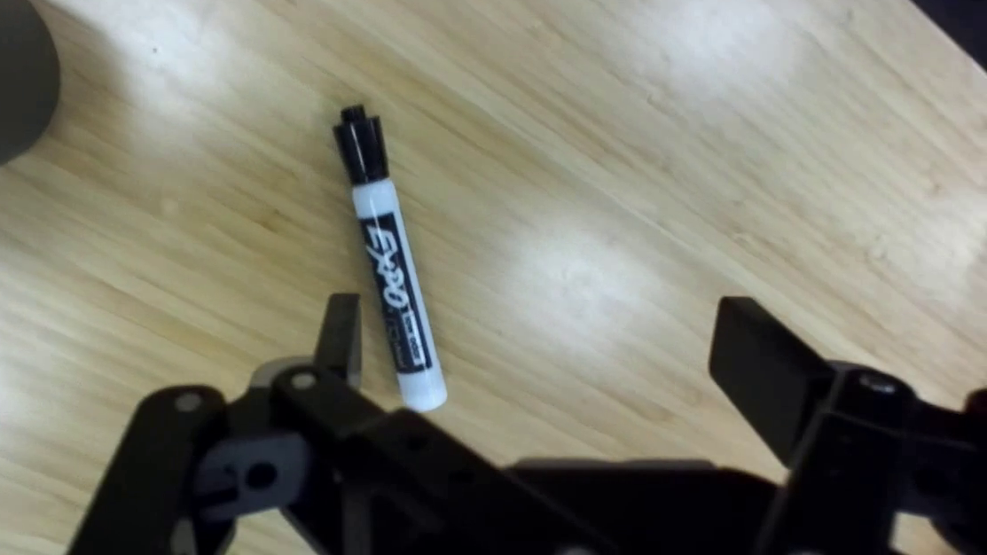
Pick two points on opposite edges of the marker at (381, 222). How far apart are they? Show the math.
Real size ≈ 12.0 cm
Opposite edges: (352, 106), (429, 410)
Size in pixels = √((429 - 352)² + (410 - 106)²) = 314 px
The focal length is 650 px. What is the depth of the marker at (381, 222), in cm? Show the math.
Depth = focal length · real size / size in pixels = 650 · 12.0 / 314 = 24.8 cm
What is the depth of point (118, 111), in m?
0.230
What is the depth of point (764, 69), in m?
0.283
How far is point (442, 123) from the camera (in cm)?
25.6
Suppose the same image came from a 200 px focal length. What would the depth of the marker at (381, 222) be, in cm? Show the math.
Depth = focal length · real size / size in pixels = 200 · 12.0 / 314 = 7.6 cm
